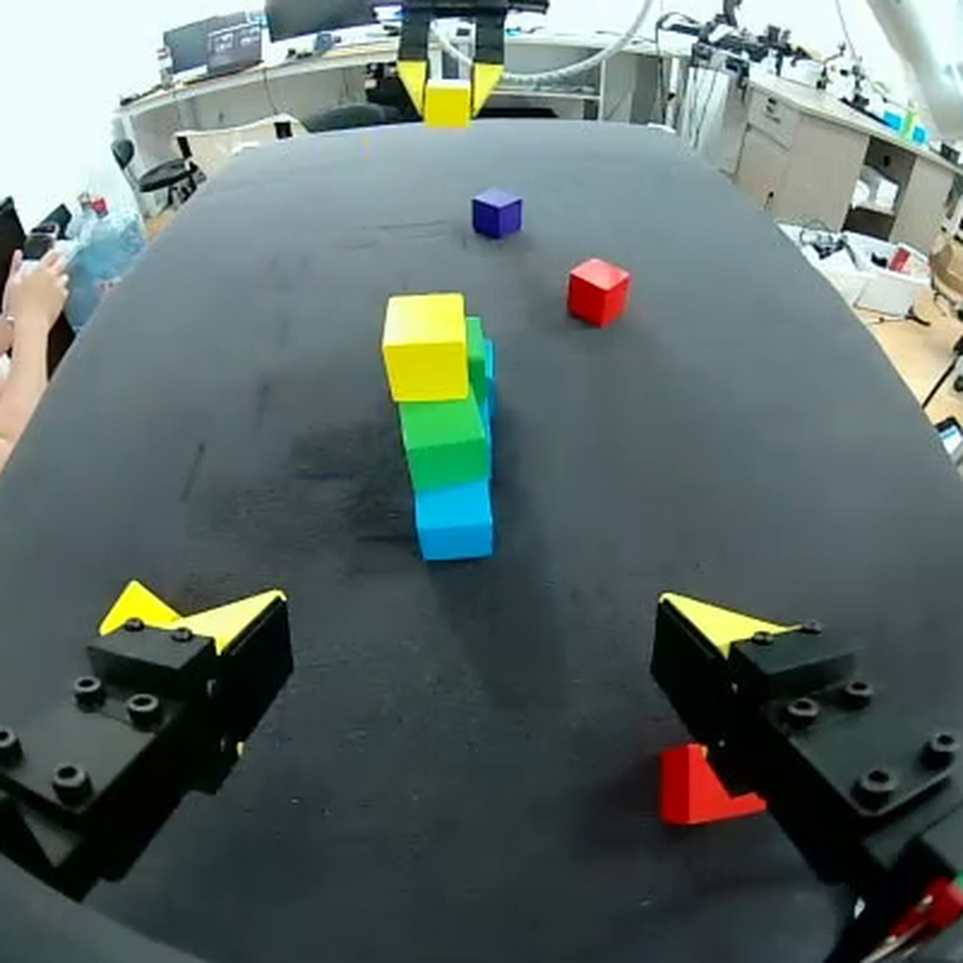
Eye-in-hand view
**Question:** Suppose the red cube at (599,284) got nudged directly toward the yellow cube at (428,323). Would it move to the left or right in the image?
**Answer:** left

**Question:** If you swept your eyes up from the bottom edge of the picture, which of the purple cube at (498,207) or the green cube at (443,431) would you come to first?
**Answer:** the green cube

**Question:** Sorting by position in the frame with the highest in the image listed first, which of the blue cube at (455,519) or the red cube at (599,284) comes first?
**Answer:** the red cube

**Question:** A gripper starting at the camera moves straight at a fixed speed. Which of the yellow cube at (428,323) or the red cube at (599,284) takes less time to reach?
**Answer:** the yellow cube

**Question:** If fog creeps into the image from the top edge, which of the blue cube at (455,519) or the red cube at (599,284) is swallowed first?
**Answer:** the red cube

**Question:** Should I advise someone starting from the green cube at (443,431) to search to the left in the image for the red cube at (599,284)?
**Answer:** no

